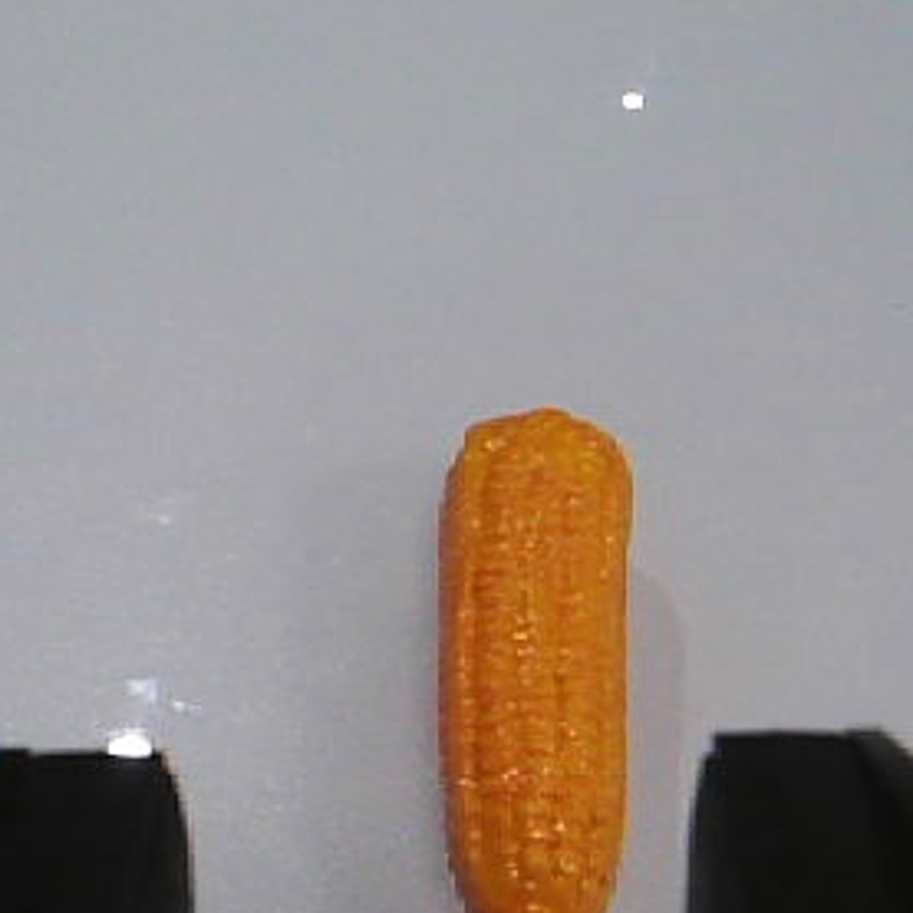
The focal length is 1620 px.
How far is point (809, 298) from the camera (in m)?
0.47
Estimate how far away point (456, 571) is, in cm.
37.2
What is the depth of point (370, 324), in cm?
47.5
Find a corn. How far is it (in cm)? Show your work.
Position in the image: (538, 482)
Opposite edges: (442, 691), (623, 695)
Apparent size = √((623 − 442)² + (695 − 691)²) = 181 px
Real size ≈ 3.9 cm
Distance = focal length × real size ÷ apparent size = 1620 × 3.9 ÷ 181 = 34.9 cm
